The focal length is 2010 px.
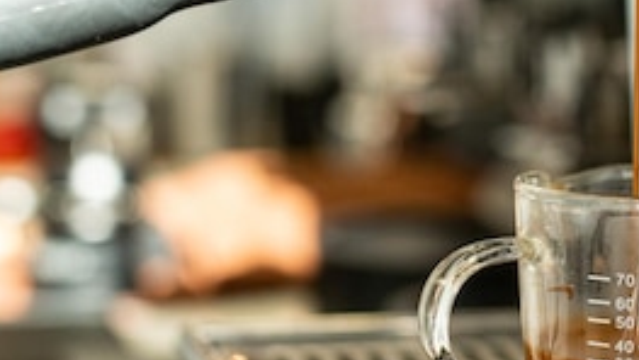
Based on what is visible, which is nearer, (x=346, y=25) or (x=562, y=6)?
(x=562, y=6)

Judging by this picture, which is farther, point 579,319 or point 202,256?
point 202,256

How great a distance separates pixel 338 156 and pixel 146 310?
3.61 feet

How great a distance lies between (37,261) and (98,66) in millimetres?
323

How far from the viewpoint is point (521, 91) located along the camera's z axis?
2622mm

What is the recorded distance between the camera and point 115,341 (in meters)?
1.58

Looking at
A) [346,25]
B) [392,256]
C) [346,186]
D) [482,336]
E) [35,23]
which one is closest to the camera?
[35,23]

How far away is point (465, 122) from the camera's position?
2545mm

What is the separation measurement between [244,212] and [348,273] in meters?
0.34

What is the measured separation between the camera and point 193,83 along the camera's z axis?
3052 millimetres

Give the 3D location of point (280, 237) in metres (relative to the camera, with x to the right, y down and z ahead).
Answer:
(-0.04, 0.06, 1.98)

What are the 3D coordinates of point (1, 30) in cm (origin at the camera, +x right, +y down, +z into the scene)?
(-8, -4, 53)

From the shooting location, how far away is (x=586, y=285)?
616mm

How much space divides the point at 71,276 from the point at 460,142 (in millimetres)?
826

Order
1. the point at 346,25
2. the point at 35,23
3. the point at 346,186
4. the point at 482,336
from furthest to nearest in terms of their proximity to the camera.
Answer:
the point at 346,25
the point at 346,186
the point at 482,336
the point at 35,23

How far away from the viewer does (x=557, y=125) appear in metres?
2.36

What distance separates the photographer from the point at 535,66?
2.55m

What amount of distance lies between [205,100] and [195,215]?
1.02m

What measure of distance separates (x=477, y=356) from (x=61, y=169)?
1.18m

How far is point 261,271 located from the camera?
1849 mm

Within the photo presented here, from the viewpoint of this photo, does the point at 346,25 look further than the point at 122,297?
Yes

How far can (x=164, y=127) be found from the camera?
3.10 meters

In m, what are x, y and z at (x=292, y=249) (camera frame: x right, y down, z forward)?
(-0.03, 0.07, 1.96)
